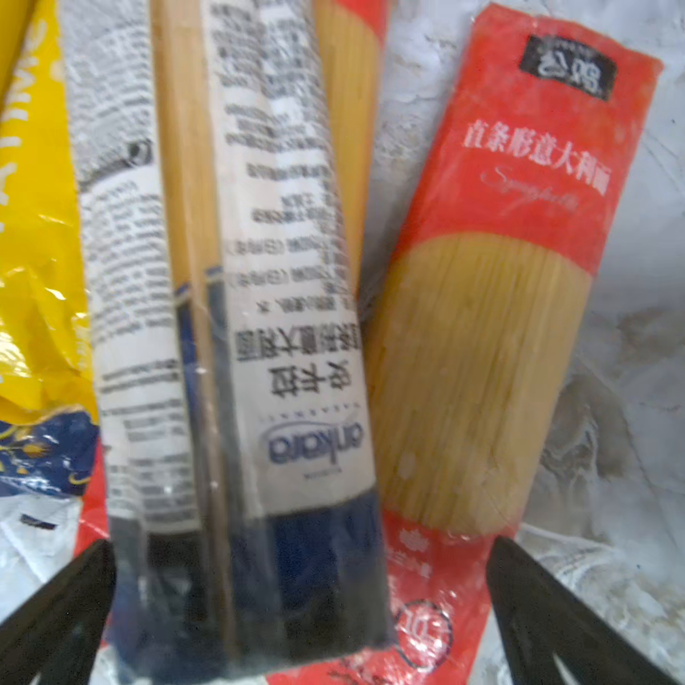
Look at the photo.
How far do I need to slide sideways to line up with the red pack at column 519, row 230, in meters? Leave out the unit. Use signs: + is right.
+0.088
How far do I need to slide sideways to line up with the white-labelled pack at column 237, row 297, in meters? Leave out the unit. Count right as positive.
-0.015
what's the forward distance to the white-labelled pack at column 237, row 297 from the fingertips along the gripper's axis
Give it in meters. Leave out the unit.
0.028
